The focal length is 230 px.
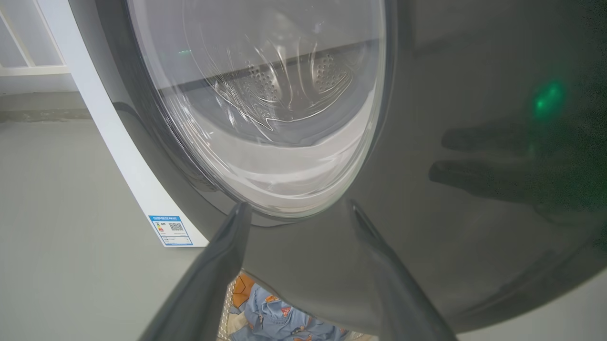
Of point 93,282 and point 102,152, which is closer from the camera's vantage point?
point 93,282

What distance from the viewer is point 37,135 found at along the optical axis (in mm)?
969

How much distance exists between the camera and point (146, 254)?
1.822 ft

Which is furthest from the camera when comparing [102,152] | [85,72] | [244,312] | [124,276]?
[102,152]

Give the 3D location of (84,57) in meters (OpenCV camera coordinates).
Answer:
(-0.295, -0.152, 0.299)

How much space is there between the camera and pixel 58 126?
3.397ft

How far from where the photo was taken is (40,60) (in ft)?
3.401

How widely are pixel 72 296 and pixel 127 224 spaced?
7.58 inches

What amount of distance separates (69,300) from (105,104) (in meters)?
0.431

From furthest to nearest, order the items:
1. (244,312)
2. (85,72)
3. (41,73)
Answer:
(41,73) → (244,312) → (85,72)

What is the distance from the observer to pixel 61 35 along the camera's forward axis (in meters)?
0.281

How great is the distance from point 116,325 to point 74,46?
484mm

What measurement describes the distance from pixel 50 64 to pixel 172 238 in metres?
1.250

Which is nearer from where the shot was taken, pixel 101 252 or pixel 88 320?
pixel 88 320

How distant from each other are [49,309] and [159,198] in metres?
0.324

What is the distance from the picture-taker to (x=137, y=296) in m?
0.480

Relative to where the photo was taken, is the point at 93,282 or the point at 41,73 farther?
the point at 41,73

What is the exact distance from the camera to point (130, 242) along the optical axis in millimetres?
579

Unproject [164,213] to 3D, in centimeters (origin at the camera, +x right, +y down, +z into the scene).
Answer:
(-28.4, 8.8, 48.1)

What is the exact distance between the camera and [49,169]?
0.793 metres

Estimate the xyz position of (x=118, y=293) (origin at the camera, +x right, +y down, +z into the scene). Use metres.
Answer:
(-0.387, 0.258, 0.481)

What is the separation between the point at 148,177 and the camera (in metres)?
0.424

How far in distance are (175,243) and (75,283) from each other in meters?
0.220
